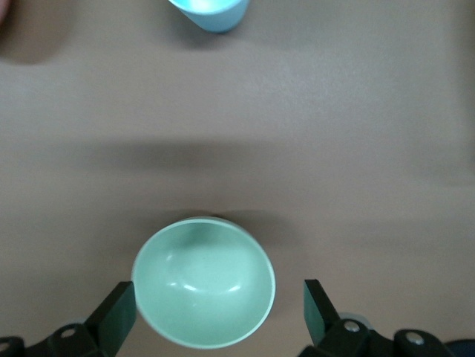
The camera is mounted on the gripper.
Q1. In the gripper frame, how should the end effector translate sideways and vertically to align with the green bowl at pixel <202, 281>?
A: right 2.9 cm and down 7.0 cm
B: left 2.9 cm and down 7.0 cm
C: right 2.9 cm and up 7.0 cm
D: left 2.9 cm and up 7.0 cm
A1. B

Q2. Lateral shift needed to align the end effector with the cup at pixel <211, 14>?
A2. Left 0.8 cm

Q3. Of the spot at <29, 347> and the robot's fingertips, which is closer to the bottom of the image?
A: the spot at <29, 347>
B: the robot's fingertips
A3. A

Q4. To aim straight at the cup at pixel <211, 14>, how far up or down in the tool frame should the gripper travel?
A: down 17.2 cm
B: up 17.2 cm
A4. B

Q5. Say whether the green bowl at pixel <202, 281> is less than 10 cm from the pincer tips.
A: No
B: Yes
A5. A

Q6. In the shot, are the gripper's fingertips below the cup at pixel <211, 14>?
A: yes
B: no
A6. A

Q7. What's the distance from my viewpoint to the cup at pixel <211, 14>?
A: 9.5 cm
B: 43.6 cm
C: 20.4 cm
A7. C

